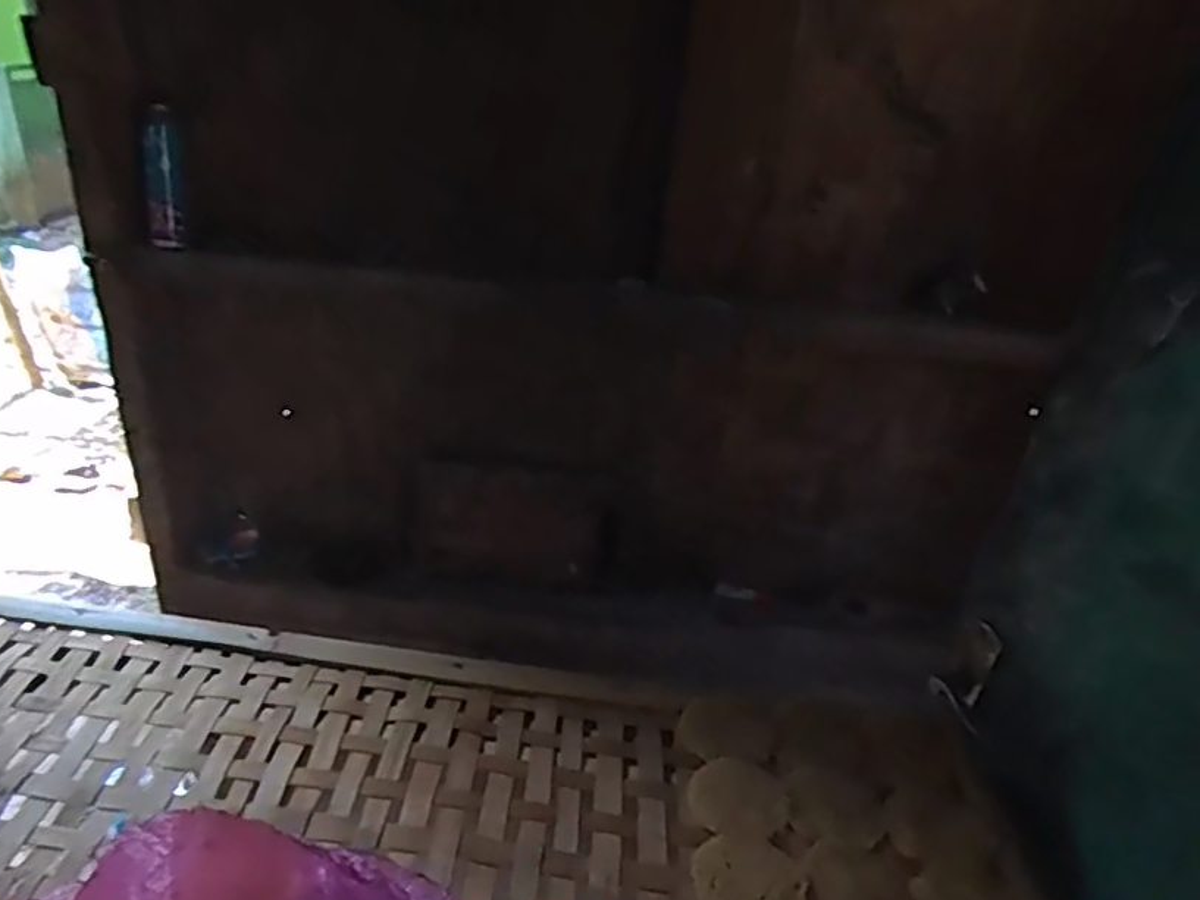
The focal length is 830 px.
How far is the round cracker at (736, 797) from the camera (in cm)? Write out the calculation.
Edges: (683, 801), (788, 802)
Physical span ≈ 8.4 cm
Span in the image = √((788 - 683)² + (802 - 801)²) = 105 px
Depth = focal length × physical span / span in the image = 830 × 8.4 / 105 = 66.4 cm
